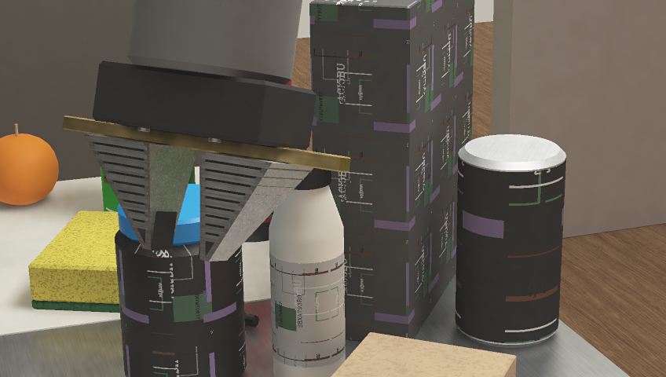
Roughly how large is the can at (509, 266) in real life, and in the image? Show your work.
True size ≈ 13.3 cm
Edge pixels: (508, 347), (512, 134)
Size in pixels = √((512 - 508)² + (347 - 134)²) = 213 px
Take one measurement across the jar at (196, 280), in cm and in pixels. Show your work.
True size ≈ 7.1 cm
Edge pixels: (118, 284), (242, 279)
Size in pixels = √((242 - 118)² + (284 - 279)²) = 124 px
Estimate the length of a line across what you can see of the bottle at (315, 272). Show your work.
True size ≈ 4.3 cm
Edge pixels: (270, 273), (344, 272)
Size in pixels = √((344 - 270)² + (273 - 272)²) = 74 px
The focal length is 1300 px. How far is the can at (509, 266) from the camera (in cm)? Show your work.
Depth = focal length × true size / size in pixels = 1300 × 13.3 / 213 = 81.2 cm
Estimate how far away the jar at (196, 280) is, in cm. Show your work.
Depth = focal length × true size / size in pixels = 1300 × 7.1 / 124 = 74.4 cm
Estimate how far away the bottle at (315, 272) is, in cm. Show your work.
Depth = focal length × true size / size in pixels = 1300 × 4.3 / 74 = 75.5 cm
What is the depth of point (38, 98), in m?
1.347
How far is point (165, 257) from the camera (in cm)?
71.8
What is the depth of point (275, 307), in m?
0.755
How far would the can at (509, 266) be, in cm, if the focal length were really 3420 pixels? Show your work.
Depth = focal length × true size / size in pixels = 3420 × 13.3 / 213 = 213.5 cm
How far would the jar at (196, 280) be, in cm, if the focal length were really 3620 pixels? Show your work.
Depth = focal length × true size / size in pixels = 3620 × 7.1 / 124 = 207.3 cm
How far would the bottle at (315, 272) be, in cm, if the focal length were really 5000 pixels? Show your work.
Depth = focal length × true size / size in pixels = 5000 × 4.3 / 74 = 290.5 cm
